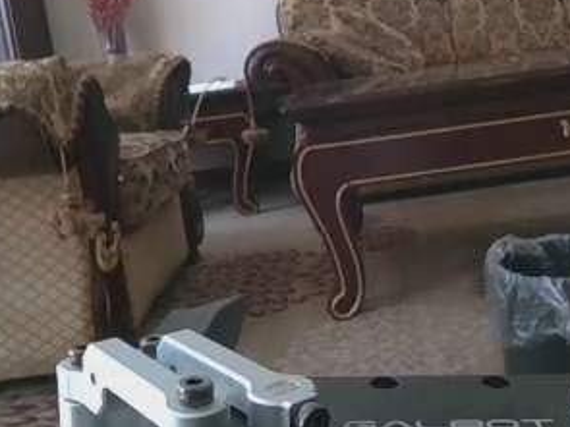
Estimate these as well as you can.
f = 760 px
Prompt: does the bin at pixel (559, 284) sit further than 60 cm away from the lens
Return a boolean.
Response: True

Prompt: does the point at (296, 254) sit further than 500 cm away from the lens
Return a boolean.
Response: False

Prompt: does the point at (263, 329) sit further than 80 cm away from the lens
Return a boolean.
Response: True

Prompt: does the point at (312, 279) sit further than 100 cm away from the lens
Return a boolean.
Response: True

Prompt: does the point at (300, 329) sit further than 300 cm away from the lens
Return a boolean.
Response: False

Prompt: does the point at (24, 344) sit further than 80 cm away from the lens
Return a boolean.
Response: True

